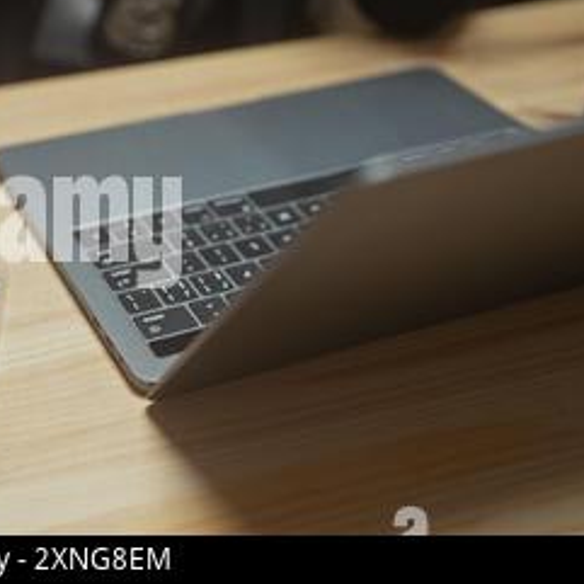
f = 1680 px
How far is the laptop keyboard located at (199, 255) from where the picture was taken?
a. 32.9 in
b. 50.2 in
a
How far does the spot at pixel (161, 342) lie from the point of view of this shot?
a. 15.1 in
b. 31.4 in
b
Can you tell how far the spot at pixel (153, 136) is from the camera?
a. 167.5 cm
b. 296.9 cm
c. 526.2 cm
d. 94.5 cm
d
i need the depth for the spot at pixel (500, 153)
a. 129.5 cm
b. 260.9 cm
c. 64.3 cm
c
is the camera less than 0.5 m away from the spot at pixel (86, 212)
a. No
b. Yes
a
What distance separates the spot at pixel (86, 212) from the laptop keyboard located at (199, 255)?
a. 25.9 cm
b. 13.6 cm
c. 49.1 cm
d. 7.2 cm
d
